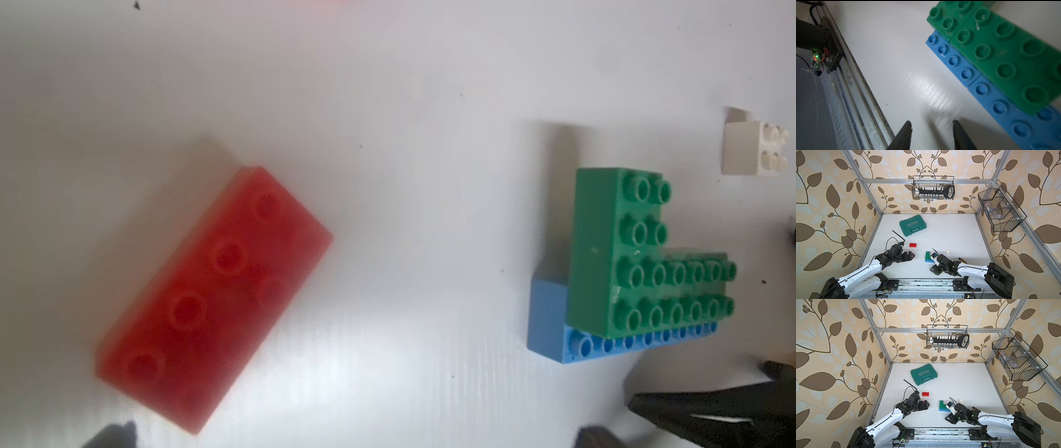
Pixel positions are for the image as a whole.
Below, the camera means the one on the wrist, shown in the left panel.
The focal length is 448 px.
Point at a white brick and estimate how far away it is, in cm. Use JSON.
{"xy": [754, 149], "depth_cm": 27.6}
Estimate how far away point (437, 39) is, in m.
0.175
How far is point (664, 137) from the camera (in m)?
0.255
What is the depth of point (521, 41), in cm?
19.8
